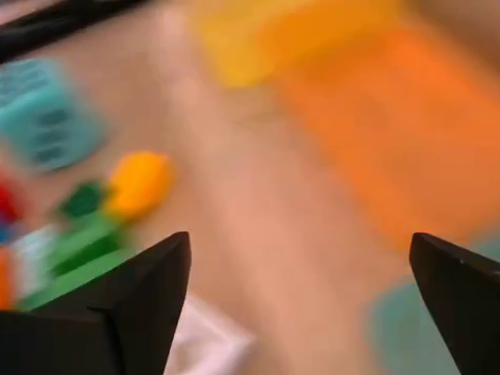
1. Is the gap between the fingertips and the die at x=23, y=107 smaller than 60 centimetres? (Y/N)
Y
